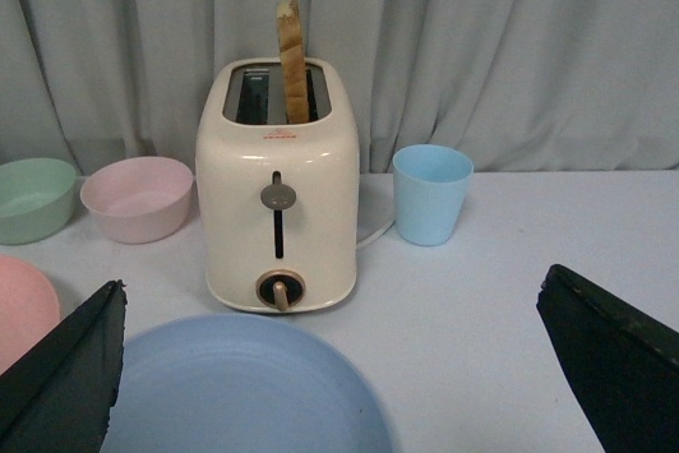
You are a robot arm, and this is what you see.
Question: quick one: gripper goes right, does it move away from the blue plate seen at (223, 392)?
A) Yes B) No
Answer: A

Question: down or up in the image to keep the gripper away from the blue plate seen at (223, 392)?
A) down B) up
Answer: B

